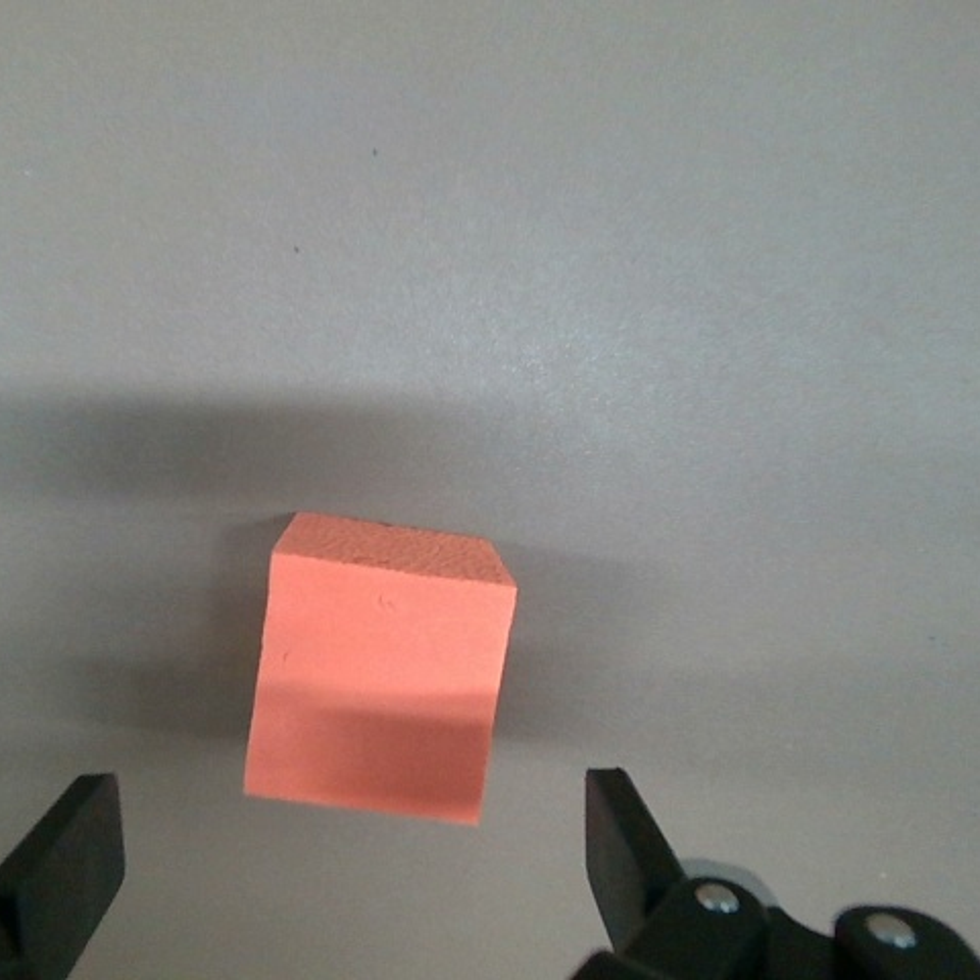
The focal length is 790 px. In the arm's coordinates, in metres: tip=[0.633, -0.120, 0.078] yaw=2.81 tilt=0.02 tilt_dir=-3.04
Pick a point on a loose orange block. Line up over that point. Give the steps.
Loose orange block: pixel (384, 662)
Going straight down, the gripper lands at: (359, 728)
Gap right in the picture ≈ 0.006 m
Gap up in the picture ≈ 0.016 m
Picture right, in the arm's axes = (cos(yaw), sin(yaw)) = (cos(2.81), sin(2.81)) = (-0.946, 0.326)
Picture up, in the arm's axes = (-sin(yaw), cos(yaw)) = (-0.326, -0.946)
Move = gap right × picture right + gap up × picture up = 0.006 × (-0.946, 0.326) + 0.016 × (-0.326, -0.946) = (-0.011, -0.013) m
Goal = tip + move = (0.633, -0.120) + (-0.011, -0.013) = (0.622, -0.133) m
Distance to move = √((-0.011)² + (-0.013)²) = 0.017 m
Lined up already (within 0.02 m)? 0.017 < 0.02, so yes
